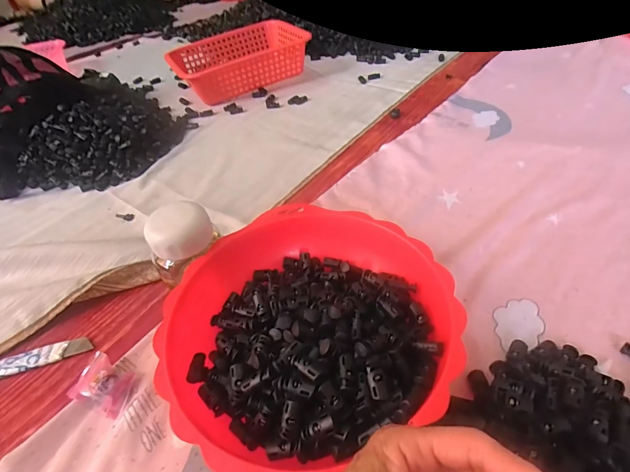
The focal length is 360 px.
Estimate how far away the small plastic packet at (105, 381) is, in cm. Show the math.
Edges: (105, 353), (73, 399)
Physical span ≈ 5.2 cm
Apparent span = √((105 − 73)² + (399 − 353)²) = 56 px
Depth = focal length × physical span ÷ apparent span = 360 × 5.2 ÷ 56 = 33.4 cm
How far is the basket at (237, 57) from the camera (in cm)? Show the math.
Edges: (176, 76), (311, 34)
Physical span ≈ 32.8 cm
Apparent span = √((311 − 176)² + (76 − 34)²) = 141 px
Depth = focal length × physical span ÷ apparent span = 360 × 32.8 ÷ 141 = 83.7 cm
